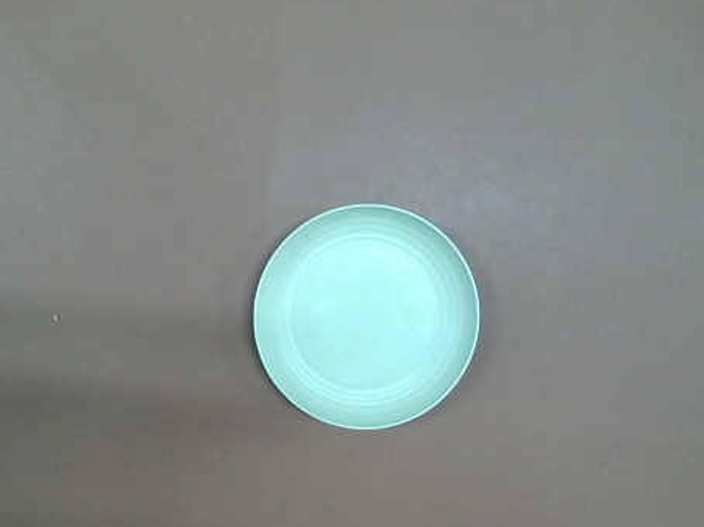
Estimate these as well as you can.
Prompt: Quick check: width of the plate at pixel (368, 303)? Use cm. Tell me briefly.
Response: Measured across, the plate at pixel (368, 303) comes to 22.3cm.

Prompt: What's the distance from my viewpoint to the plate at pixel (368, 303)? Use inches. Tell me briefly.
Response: The camera sees the plate at pixel (368, 303) at a depth of 24.0in.

